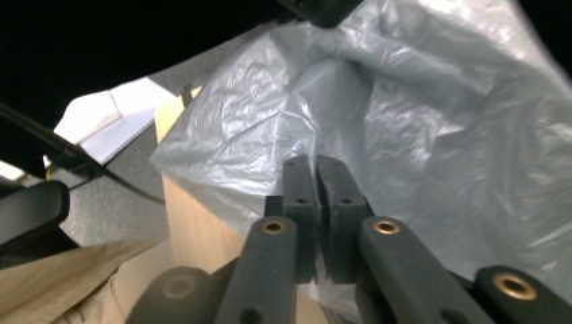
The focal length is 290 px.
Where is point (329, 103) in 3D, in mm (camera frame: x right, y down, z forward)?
(25, -32, 164)

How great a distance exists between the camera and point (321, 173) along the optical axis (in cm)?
10.3

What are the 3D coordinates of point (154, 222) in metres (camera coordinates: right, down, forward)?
(-0.539, 0.249, 1.201)

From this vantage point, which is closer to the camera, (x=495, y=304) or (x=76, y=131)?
(x=495, y=304)

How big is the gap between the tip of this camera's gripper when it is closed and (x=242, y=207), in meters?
0.047

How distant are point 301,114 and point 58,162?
1.502 meters

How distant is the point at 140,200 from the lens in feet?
4.136

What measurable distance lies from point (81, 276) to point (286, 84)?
0.490 meters

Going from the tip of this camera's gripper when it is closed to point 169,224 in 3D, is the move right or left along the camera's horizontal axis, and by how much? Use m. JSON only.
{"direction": "left", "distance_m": 0.184}

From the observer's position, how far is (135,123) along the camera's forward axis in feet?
4.872

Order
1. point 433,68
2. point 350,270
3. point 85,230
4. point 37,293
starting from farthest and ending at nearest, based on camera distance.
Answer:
point 85,230
point 37,293
point 433,68
point 350,270

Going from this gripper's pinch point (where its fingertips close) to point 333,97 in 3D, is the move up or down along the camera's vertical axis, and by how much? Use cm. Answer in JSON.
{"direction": "up", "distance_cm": 4.2}

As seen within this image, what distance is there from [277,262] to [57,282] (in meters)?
0.539

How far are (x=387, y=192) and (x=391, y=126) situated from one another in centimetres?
4.0

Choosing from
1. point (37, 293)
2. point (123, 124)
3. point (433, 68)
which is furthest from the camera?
point (123, 124)

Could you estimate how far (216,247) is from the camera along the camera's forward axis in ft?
1.332

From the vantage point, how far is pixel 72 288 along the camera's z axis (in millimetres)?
448

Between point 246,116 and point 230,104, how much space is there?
13 mm

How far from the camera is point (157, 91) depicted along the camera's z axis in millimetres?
1551

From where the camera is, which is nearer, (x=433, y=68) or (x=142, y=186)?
(x=433, y=68)

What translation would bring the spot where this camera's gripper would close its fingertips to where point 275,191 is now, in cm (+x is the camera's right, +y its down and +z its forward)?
(-1.3, 0.7, 2.1)

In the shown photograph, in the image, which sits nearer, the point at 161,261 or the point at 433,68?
the point at 433,68

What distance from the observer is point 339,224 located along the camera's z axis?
0.080 m

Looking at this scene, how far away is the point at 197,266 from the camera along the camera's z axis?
401mm

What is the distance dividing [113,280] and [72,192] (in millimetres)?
1133

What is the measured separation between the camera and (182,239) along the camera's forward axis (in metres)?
0.424

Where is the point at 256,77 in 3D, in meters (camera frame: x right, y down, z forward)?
(-0.017, -0.049, 0.171)
